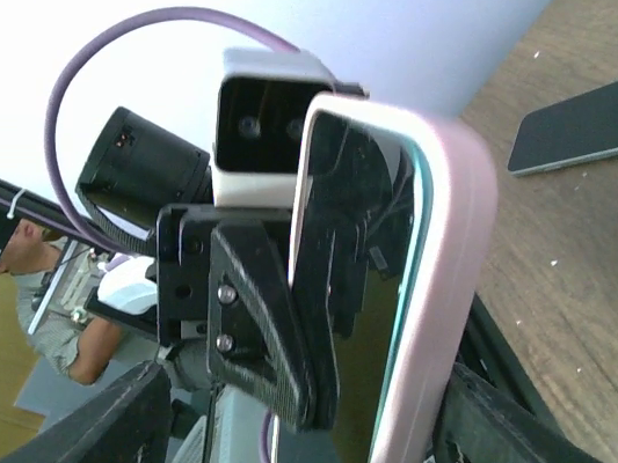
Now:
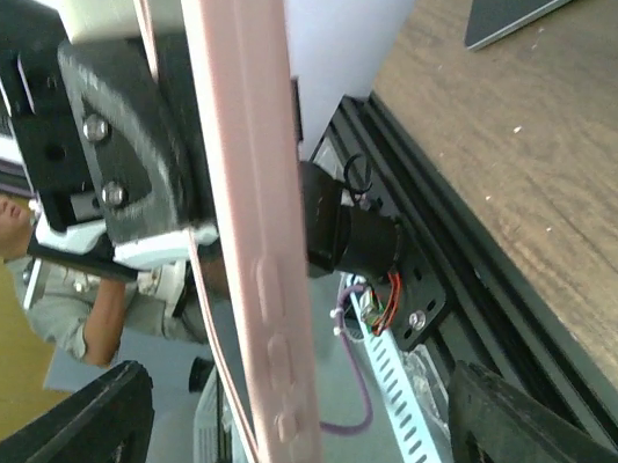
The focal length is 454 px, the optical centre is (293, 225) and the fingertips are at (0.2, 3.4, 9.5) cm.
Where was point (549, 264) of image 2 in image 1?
[577, 405]
